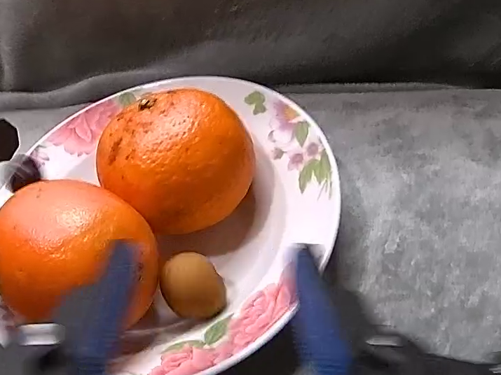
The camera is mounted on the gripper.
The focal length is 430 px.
true width of the small tan-brown oval fruit located at column 194, row 285	0.024 m
true distance the small tan-brown oval fruit located at column 194, row 285 to the flowered plate located at column 312, row 150	0.081 m
distance from camera to the small tan-brown oval fruit located at column 194, row 285	0.158 m
